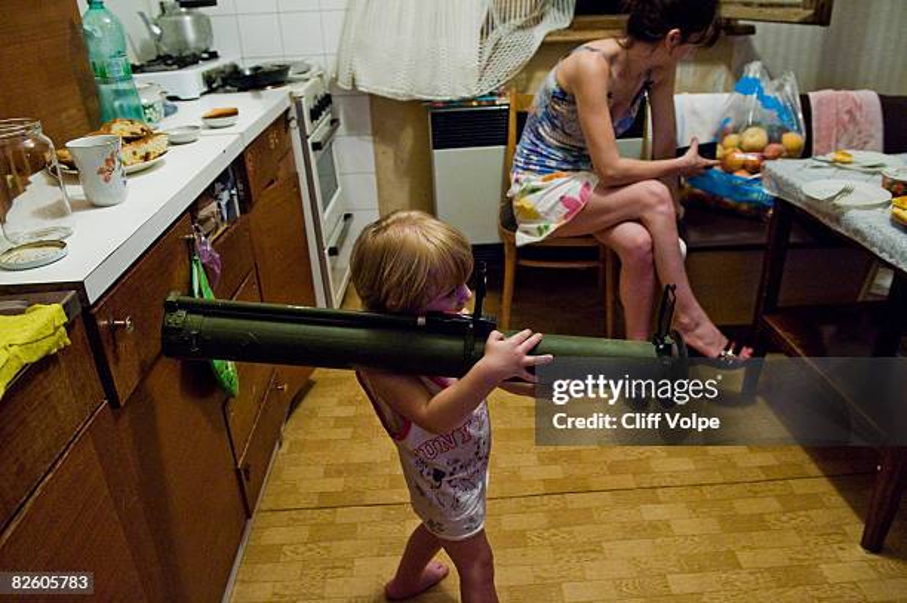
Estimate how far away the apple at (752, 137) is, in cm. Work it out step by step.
Edge pixels: (740, 139), (768, 139)
Actual span: about 9.2 cm
Span in the image = 768 - 740 = 28 px
Focal length: about 660 px
Depth = focal length * actual span / span in the image = 660 * 9.2 / 28 = 216.9 cm
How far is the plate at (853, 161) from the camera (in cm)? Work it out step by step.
Edge pixels: (813, 157), (906, 164)
Actual span: about 24.3 cm
Span in the image = sqrt((906 - 813)^2 + (164 - 157)^2) = 93 px
Depth = focal length * actual span / span in the image = 660 * 24.3 / 93 = 172.5 cm
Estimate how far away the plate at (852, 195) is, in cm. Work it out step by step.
Edge pixels: (801, 191), (892, 196)
Actual span: about 20.9 cm
Span in the image = sqrt((892 - 801)^2 + (196 - 191)^2) = 91 px
Depth = focal length * actual span / span in the image = 660 * 20.9 / 91 = 151.6 cm
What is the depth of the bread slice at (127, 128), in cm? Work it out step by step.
Edge pixels: (99, 130), (155, 130)
Actual span: about 11.1 cm
Span in the image = 155 - 99 = 56 px
Depth = focal length * actual span / span in the image = 660 * 11.1 / 56 = 130.8 cm
